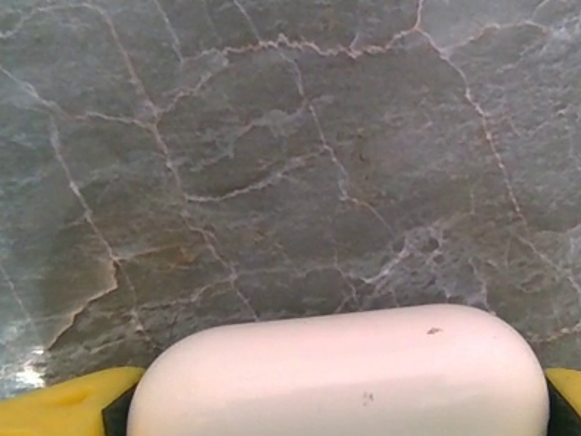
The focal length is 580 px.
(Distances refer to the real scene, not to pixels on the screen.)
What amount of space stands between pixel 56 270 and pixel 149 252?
0.047 feet

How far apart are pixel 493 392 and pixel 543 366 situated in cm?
2.7

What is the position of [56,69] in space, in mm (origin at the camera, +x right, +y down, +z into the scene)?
(-33, -21, 82)

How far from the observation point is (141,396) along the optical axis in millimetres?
81

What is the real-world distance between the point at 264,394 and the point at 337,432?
0.01 m

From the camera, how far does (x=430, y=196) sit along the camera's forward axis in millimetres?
87

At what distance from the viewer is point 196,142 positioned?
85mm

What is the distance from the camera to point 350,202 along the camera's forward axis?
87 millimetres

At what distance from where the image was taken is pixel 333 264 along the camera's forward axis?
0.09m

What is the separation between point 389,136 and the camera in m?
0.08

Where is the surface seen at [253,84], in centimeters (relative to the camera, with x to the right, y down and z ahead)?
(-0.5, -1.9, 8.2)

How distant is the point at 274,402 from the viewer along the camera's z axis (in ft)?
0.25

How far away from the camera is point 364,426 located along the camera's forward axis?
7.4 centimetres

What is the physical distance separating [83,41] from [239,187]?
3.0 centimetres

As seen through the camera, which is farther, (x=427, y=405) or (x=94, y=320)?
(x=94, y=320)

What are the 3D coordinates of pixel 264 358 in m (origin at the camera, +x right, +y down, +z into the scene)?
(-0.003, 0.018, 0.078)

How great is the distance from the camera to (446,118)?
0.08 m

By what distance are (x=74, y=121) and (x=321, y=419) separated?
54 millimetres
